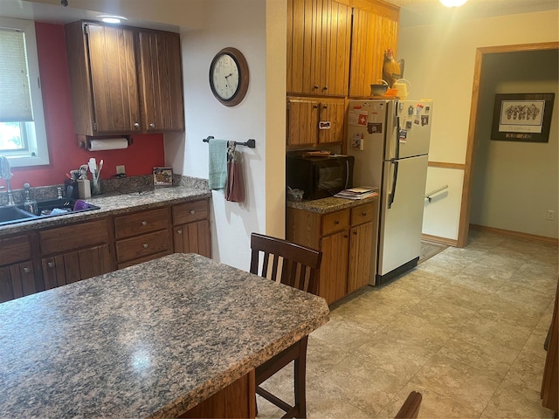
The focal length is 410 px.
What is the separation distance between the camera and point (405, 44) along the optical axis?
4898 mm

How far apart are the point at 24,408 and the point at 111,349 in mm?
252

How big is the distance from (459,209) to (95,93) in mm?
3973

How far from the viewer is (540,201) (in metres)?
5.08

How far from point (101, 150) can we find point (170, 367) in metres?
2.68

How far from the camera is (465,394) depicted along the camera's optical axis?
2.31m

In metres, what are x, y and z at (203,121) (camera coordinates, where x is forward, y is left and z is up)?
(3.34, 0.61, 0.71)

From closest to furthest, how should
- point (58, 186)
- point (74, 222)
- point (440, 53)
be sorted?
point (74, 222), point (58, 186), point (440, 53)

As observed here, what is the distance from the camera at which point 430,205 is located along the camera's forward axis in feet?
16.4

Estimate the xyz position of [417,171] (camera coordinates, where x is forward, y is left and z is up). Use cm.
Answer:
(384, -129, 35)

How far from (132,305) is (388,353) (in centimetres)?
188

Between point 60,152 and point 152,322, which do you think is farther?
point 60,152

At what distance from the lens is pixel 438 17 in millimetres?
4406

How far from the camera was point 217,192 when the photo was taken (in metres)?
3.35

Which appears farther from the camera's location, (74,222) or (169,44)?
(169,44)

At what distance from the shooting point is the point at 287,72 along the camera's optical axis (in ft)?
9.82

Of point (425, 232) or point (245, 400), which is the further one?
point (425, 232)

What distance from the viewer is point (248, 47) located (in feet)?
9.36

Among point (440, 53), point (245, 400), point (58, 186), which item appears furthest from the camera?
point (440, 53)

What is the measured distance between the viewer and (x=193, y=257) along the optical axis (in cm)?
186

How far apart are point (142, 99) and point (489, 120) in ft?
14.2

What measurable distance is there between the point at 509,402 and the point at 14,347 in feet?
7.81

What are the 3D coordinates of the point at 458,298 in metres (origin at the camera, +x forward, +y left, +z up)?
(3.53, -1.54, -0.76)
